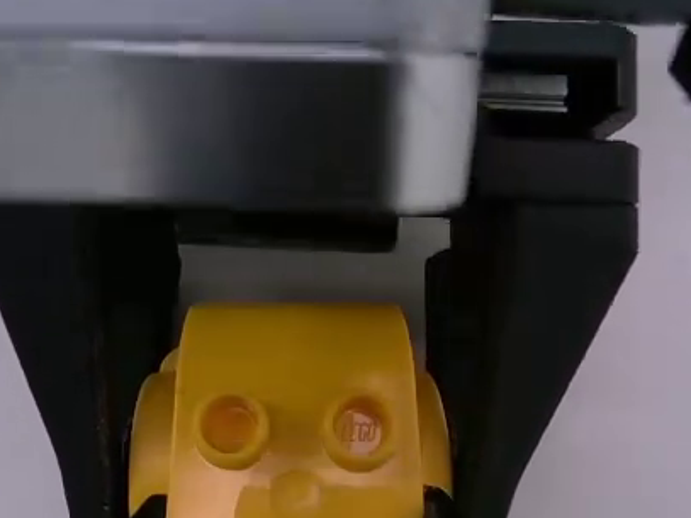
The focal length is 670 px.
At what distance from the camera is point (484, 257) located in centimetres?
10.2

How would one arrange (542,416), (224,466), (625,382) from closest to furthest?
(224,466) → (542,416) → (625,382)

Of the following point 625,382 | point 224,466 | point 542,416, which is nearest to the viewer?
point 224,466

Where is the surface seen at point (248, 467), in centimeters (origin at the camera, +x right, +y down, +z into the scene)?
(-1.3, 2.8, 8.6)

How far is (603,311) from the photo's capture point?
0.325 feet

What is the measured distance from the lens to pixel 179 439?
0.088 meters

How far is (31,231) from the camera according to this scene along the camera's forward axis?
0.092 m

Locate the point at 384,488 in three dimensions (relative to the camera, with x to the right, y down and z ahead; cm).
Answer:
(0.5, 3.0, 8.7)

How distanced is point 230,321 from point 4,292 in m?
0.034

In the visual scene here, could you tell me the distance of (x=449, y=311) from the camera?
4.69 inches

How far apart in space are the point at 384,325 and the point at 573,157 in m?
0.035

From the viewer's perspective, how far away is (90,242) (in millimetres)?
96

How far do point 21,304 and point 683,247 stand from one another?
16.1 centimetres

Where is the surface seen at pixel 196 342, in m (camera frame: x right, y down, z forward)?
(-0.022, 0.012, 0.095)

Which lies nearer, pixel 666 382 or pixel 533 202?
pixel 533 202

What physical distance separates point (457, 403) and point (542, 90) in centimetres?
5.2

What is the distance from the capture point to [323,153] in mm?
53

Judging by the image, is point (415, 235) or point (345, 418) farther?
point (415, 235)

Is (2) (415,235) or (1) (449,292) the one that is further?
(2) (415,235)

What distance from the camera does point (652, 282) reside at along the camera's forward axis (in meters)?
0.175

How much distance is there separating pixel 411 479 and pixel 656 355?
0.101 meters

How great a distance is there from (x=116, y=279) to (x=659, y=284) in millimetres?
135

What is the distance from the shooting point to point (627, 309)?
0.170m
